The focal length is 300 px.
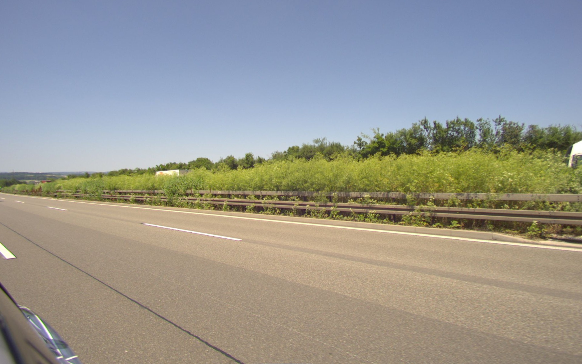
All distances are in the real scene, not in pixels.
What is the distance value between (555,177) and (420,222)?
380 cm

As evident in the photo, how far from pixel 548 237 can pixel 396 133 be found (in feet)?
98.9

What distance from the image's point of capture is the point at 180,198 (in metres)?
19.5

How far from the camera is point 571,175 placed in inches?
340

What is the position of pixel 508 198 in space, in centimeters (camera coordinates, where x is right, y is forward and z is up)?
(606, 828, -46)

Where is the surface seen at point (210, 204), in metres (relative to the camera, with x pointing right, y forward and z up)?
(-4.42, 17.56, -1.35)

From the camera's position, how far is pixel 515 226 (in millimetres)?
8676

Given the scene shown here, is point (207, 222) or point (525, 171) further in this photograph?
point (207, 222)

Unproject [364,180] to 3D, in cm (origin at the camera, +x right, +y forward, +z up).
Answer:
(287, 1107, 1)

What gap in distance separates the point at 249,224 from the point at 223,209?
5.23m

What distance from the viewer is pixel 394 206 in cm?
1013

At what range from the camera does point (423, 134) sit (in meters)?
35.2

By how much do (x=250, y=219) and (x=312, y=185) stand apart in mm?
3190

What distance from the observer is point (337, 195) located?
38.7ft

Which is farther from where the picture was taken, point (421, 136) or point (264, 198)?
point (421, 136)

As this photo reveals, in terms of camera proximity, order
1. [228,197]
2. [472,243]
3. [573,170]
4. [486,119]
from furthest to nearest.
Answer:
1. [486,119]
2. [228,197]
3. [573,170]
4. [472,243]

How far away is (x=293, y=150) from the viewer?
48.0 m

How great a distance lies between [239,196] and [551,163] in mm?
12696

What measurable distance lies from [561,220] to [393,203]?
4.60 m

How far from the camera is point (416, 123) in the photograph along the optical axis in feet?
113

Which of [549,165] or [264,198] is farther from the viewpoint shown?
[264,198]

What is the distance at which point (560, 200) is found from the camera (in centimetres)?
763

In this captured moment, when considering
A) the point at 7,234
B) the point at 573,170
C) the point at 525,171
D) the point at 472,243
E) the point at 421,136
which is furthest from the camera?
the point at 421,136
